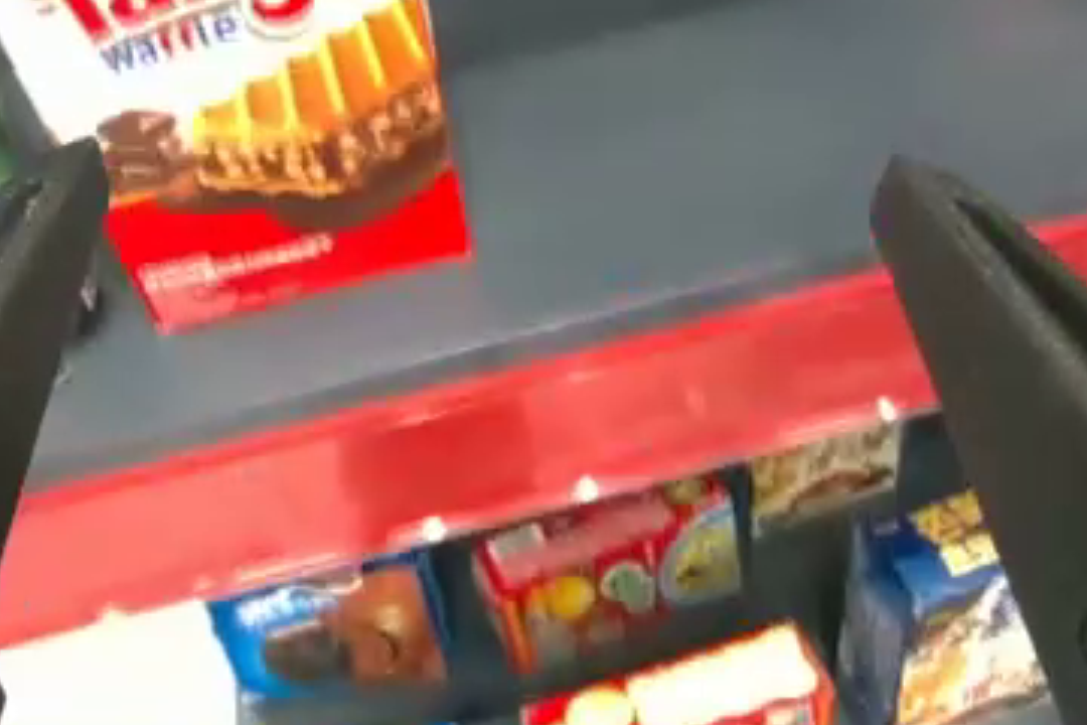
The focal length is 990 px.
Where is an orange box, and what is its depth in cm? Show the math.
Location: (744, 696)
Edges: (587, 685), (831, 685)
Span in pixels = 831 - 587 = 244 px
Actual span ≈ 11.8 cm
Distance = focal length × actual span / span in pixels = 990 × 11.8 / 244 = 47.9 cm
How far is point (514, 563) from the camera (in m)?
0.560
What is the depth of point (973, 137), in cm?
27.7
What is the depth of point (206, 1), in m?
0.230
